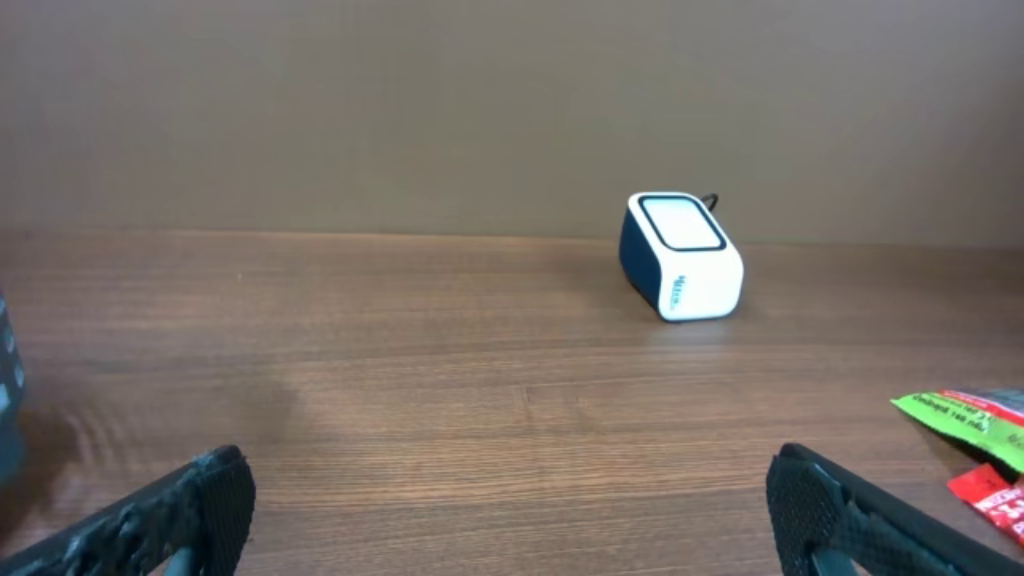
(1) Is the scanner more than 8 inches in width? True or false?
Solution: False
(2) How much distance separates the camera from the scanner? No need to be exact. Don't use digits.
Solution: Nineteen inches
